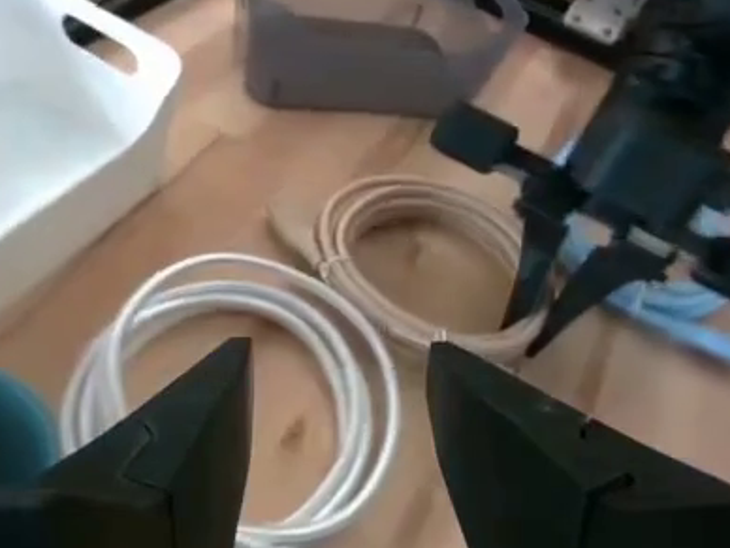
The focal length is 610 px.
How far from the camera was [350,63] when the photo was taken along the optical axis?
0.421m

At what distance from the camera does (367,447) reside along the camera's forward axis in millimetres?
282

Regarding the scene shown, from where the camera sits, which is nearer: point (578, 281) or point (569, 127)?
point (578, 281)

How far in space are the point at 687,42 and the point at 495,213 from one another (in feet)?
0.530

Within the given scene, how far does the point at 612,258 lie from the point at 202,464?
0.278 m

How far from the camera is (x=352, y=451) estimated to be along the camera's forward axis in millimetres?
278

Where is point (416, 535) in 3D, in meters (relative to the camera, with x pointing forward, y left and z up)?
(0.278, -0.022, -0.117)

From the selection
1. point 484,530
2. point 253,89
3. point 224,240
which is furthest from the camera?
point 253,89

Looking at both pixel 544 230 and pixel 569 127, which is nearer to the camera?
pixel 544 230

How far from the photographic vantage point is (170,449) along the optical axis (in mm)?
64

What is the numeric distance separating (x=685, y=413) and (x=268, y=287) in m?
0.245

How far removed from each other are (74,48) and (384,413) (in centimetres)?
27.4

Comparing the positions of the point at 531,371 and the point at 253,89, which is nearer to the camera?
the point at 531,371

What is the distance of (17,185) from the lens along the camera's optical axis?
1.065 ft

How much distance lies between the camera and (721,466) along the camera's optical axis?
351 mm

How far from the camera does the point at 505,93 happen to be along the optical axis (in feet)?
1.749

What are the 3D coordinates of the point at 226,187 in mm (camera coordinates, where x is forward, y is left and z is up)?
(377, 88, 55)

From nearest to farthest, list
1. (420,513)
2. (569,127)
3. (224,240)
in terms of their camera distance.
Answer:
(420,513), (224,240), (569,127)

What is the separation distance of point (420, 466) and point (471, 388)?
224 mm

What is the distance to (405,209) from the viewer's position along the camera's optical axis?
1.323 ft

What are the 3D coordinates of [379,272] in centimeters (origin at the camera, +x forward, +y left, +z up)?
(36.7, -0.7, 0.1)

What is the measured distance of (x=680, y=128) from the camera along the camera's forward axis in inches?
10.34

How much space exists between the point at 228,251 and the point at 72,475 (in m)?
0.295
